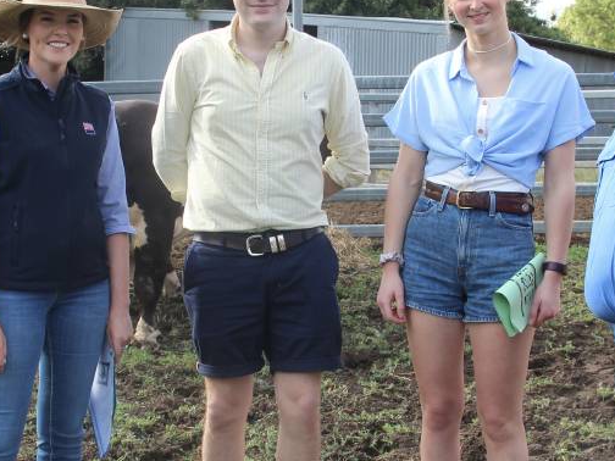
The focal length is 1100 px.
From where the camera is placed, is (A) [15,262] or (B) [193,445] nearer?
(A) [15,262]

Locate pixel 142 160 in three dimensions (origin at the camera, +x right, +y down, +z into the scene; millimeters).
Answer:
(-1123, -475, 7493)

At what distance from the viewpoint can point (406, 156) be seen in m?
3.47

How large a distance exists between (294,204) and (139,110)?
4392 millimetres

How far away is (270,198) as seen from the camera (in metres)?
3.35

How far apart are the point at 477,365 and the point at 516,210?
48cm

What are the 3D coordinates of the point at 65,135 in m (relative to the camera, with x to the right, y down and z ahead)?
(-0.72, -0.28, 3.29)

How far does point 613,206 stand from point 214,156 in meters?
1.20

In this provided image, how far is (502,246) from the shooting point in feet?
10.8

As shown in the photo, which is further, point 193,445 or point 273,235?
point 193,445

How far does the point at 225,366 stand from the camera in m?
3.39

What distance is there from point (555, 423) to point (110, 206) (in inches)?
105

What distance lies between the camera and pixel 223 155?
11.1ft

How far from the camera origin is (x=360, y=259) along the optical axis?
918 cm

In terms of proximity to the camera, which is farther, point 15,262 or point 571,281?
point 571,281

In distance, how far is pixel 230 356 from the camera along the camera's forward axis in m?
3.39

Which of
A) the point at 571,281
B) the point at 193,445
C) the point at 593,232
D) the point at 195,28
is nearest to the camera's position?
the point at 593,232

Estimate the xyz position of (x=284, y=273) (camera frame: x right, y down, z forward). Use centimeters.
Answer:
(-7, 13, 337)

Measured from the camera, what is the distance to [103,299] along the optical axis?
3.39 meters

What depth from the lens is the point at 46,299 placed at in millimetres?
3258

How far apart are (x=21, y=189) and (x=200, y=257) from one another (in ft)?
1.91

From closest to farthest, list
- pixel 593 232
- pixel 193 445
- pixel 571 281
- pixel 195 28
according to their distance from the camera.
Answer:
pixel 593 232
pixel 193 445
pixel 571 281
pixel 195 28

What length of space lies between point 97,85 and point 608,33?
45.4 m
